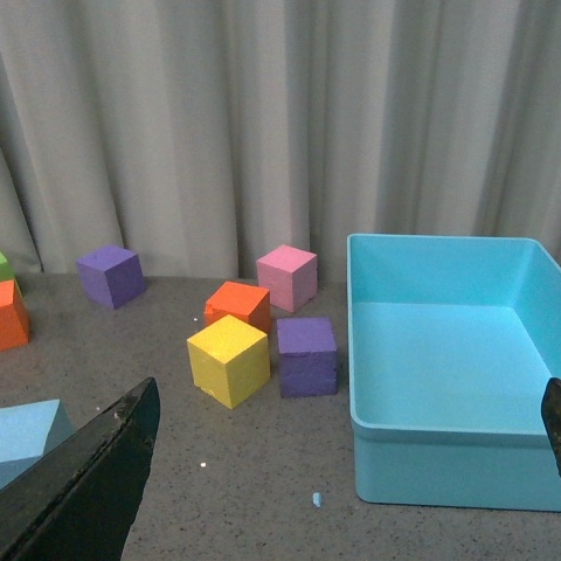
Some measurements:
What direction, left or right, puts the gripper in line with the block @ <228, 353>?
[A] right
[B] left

B

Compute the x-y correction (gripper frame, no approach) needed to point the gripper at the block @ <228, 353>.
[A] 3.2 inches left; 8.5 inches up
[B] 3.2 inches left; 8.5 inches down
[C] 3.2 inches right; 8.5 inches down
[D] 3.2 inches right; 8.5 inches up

B

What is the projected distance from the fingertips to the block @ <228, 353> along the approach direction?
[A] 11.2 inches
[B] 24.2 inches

A

